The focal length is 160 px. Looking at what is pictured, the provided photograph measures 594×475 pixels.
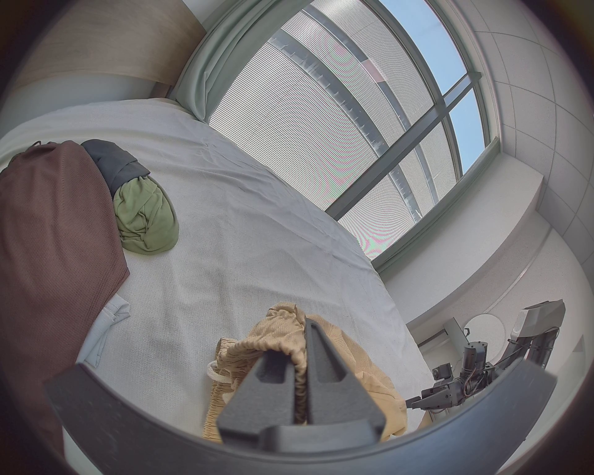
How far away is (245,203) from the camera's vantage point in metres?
0.48

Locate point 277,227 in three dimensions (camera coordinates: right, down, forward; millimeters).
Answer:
(-62, -36, 528)

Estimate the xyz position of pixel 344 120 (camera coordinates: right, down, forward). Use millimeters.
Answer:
(362, -901, 1025)

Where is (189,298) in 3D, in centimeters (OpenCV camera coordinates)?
(-15.0, 8.5, 19.0)

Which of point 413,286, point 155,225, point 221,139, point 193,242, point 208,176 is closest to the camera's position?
point 155,225

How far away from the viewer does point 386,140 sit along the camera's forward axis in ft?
3.90

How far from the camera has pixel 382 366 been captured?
36.7 centimetres

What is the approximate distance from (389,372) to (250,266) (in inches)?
21.24

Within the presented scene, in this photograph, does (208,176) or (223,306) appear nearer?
(223,306)

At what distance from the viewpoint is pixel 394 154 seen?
118.4cm

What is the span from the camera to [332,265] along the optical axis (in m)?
0.64

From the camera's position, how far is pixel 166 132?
15.15 inches

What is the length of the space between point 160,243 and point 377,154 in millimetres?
1624

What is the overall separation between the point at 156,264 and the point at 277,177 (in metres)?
0.94

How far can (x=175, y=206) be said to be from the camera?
0.880 ft

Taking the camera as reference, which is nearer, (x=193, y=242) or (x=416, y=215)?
(x=193, y=242)

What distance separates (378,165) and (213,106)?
1.36 metres

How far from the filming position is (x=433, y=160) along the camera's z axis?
125.9 cm

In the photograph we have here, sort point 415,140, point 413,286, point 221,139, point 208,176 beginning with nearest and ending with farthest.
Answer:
point 208,176
point 221,139
point 415,140
point 413,286

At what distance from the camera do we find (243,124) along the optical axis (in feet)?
2.98

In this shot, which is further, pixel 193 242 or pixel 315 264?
pixel 315 264

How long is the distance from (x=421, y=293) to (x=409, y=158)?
146.3 centimetres

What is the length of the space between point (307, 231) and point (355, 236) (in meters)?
1.12
